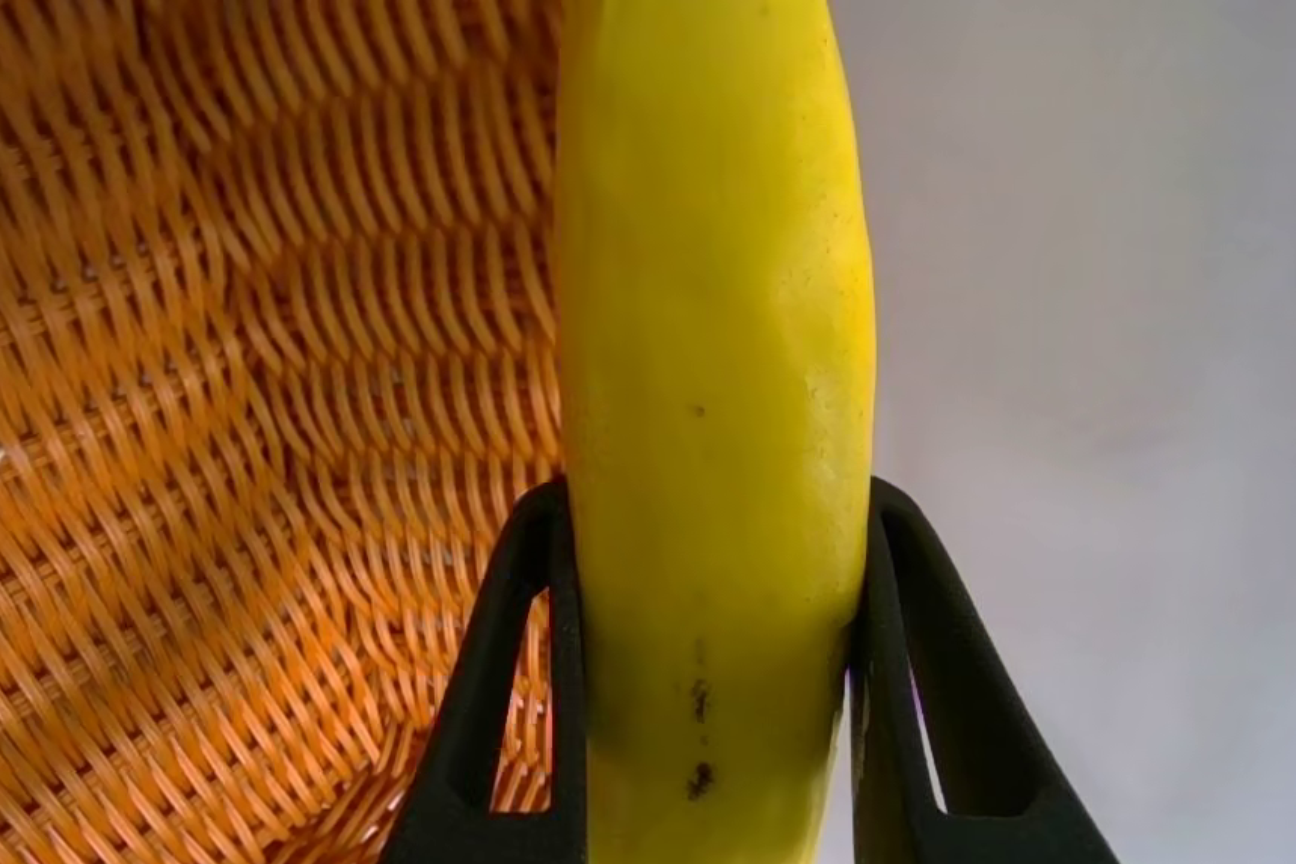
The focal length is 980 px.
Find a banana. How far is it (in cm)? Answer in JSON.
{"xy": [712, 246], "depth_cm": 8.9}
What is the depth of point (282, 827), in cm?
24.5
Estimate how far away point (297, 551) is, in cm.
22.7
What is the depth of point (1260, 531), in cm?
20.4
